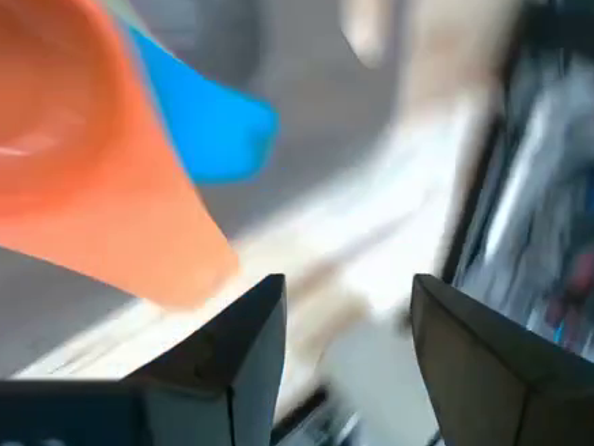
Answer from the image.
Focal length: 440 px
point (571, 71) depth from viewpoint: 37.2 cm
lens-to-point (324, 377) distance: 51.3 cm
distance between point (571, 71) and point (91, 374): 43.6 cm
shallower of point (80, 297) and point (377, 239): point (80, 297)
